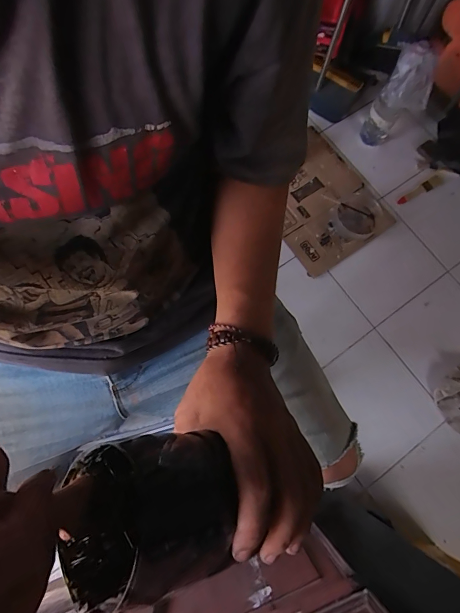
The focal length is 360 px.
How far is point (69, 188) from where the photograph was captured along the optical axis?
21.0 cm

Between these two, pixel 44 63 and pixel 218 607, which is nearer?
pixel 44 63

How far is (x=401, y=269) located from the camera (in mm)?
1015

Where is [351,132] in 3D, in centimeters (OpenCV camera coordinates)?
(41.7, -59.5, 122.1)

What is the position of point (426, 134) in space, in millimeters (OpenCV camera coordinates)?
(653, -572, 1188)

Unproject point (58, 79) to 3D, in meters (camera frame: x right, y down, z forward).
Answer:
(-0.080, -0.105, 0.166)

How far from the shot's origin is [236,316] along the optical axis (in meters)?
0.288

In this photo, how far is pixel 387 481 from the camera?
3.067 feet

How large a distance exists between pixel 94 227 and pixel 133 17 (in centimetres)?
14.0

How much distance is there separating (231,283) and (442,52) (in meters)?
1.323

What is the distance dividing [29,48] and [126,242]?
0.145 meters

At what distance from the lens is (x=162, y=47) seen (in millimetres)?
174

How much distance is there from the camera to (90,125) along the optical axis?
18.9cm

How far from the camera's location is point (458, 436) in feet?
3.134

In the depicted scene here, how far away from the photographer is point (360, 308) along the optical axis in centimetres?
100.9

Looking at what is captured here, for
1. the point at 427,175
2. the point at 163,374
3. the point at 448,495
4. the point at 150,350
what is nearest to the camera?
the point at 150,350

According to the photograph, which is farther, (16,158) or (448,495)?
(448,495)

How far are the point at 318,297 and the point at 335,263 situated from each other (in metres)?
0.109

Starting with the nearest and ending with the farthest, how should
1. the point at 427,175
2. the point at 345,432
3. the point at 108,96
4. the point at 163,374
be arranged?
the point at 108,96, the point at 163,374, the point at 345,432, the point at 427,175

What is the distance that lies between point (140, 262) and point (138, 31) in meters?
0.156

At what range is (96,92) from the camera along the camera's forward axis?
0.179 m

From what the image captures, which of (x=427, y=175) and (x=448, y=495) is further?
(x=427, y=175)

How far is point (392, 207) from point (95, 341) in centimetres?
107.2
